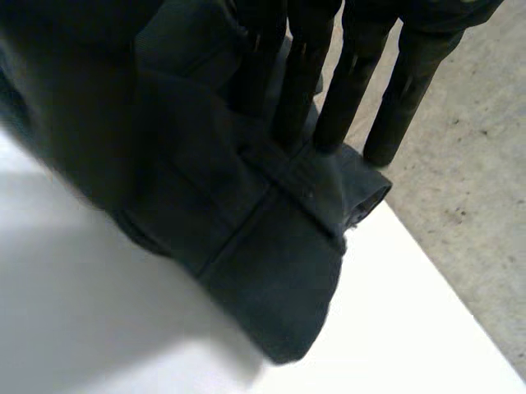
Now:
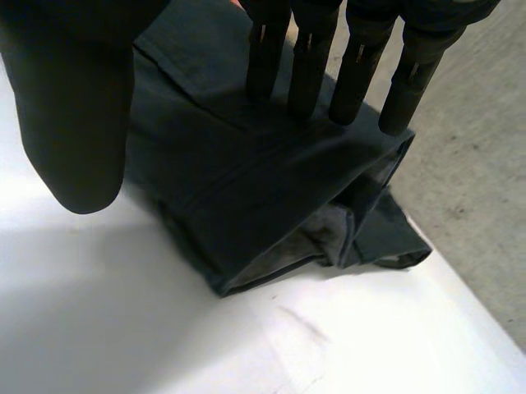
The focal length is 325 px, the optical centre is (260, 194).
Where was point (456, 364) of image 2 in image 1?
out of view
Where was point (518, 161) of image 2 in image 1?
out of view
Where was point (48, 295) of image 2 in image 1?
out of view
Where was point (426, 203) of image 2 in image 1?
[419, 203]
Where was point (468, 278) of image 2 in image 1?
[469, 299]
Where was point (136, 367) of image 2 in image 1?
out of view
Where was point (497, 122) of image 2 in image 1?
[514, 102]
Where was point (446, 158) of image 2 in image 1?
[447, 146]
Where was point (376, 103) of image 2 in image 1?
hidden
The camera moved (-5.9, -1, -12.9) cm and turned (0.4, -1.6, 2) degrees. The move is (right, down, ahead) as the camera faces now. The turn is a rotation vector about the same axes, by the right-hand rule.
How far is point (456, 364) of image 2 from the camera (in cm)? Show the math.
In image 1: out of view, so can't triangulate
Depth by eye ≈ 32.3 cm
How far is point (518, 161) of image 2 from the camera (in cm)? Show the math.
In image 1: out of view, so can't triangulate
Depth by eye ≈ 53.8 cm
